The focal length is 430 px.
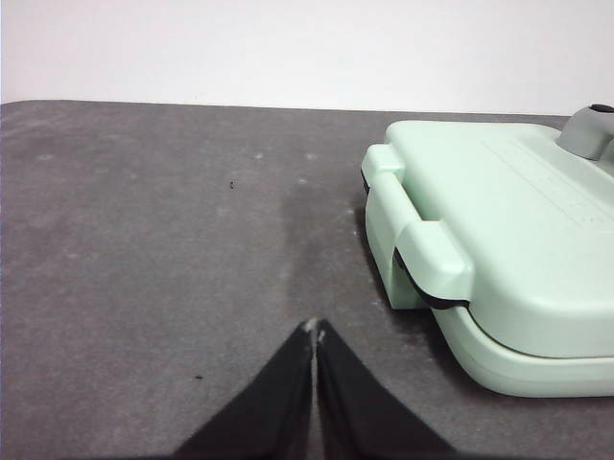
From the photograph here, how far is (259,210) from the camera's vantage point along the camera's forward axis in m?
0.416

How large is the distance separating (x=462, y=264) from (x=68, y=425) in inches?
8.55

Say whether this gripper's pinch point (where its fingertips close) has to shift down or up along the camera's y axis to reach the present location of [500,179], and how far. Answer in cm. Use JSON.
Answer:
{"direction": "up", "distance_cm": 6.4}

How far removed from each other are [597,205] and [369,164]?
0.158 m

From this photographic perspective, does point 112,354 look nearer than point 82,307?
Yes

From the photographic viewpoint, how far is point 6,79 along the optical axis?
0.626m

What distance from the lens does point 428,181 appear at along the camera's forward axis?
0.961ft

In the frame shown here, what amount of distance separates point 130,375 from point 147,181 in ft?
0.815

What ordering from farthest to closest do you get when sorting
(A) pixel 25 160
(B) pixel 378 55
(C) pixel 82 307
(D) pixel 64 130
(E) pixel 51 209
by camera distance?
(B) pixel 378 55
(D) pixel 64 130
(A) pixel 25 160
(E) pixel 51 209
(C) pixel 82 307

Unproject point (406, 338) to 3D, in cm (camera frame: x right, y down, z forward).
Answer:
(6.1, 7.1, 28.7)

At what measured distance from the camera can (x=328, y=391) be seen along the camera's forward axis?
0.311 feet

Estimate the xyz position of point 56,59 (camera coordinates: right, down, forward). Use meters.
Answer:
(-0.367, -0.243, 0.622)

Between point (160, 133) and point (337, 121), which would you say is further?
point (337, 121)

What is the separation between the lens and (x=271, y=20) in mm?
631

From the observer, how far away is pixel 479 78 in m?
0.712

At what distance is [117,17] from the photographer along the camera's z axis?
604 mm

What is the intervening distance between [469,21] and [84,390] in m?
0.687

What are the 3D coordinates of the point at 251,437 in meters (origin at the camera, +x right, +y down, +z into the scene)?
(-0.010, 0.033, 0.070)

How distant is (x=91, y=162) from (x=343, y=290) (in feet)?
1.077

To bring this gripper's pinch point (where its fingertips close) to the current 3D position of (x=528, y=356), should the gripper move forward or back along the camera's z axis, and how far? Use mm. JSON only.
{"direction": "forward", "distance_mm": 83}

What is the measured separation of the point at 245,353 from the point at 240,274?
78 mm

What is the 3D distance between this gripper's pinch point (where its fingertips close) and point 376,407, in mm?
47

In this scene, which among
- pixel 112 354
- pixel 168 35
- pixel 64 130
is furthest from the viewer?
pixel 168 35

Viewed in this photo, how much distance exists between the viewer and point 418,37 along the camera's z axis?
0.668 meters

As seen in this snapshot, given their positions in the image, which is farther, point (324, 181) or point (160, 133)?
point (160, 133)

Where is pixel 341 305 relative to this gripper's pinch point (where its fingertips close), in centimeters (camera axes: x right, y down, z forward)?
(1.8, 2.4, 18.7)

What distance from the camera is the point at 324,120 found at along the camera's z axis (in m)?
0.655
